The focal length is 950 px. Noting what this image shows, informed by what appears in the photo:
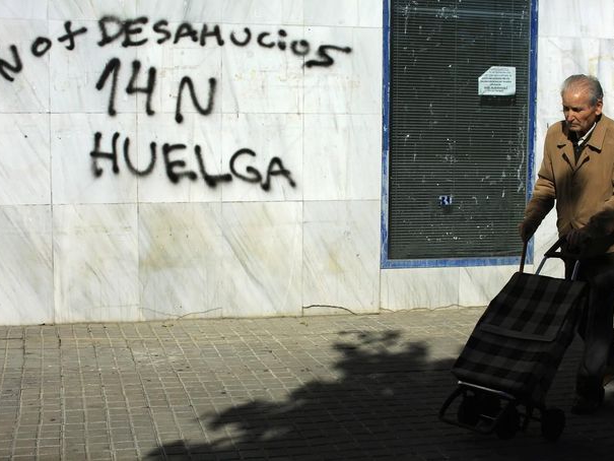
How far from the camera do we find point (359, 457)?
5.15 m

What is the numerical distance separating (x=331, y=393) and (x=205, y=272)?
2323 millimetres

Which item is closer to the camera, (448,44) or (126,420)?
(126,420)

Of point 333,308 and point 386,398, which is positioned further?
point 333,308

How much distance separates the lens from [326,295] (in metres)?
8.55

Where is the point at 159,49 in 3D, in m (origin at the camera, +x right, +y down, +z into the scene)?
(-1.24, -1.53, 8.05)

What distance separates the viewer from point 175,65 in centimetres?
809

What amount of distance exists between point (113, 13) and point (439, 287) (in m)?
3.80

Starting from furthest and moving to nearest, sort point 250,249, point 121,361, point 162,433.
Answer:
1. point 250,249
2. point 121,361
3. point 162,433

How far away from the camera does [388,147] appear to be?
28.3 ft

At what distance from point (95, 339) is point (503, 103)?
432cm

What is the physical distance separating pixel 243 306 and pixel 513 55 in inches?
136

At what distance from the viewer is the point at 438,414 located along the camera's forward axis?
17.6 feet

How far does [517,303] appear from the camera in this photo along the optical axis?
5284mm

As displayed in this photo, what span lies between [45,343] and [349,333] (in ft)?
8.07

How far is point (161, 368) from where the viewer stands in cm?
683

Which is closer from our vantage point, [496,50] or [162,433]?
[162,433]

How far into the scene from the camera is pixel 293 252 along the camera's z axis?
842 cm

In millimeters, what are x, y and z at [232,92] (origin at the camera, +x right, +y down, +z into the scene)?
(-638, -1185, 8211)

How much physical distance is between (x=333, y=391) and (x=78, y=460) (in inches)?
75.4

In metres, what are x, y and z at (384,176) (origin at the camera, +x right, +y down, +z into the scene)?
(0.70, -0.49, 8.63)

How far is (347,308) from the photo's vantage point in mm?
8629

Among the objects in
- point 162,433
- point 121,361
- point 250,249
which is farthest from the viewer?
point 250,249
